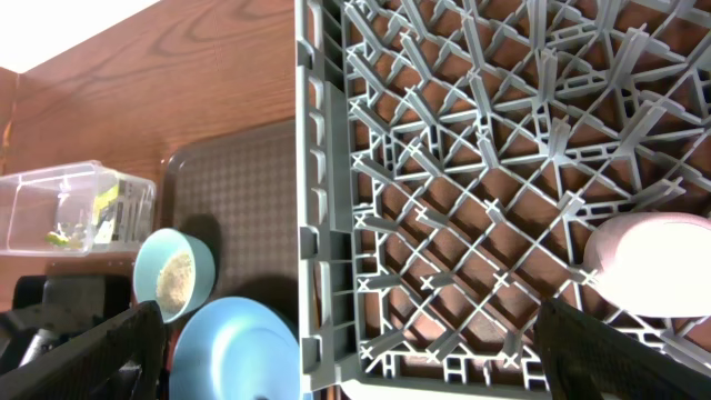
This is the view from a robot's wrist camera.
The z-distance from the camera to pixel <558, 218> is 30.6 centimeters.
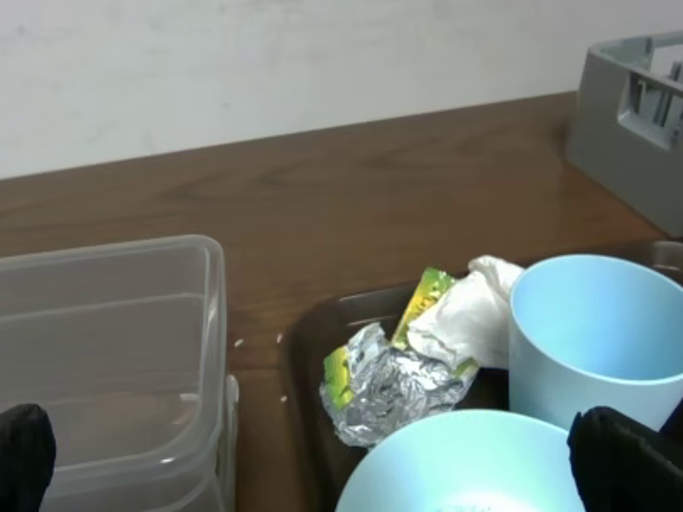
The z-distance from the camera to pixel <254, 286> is 39.5 centimeters.
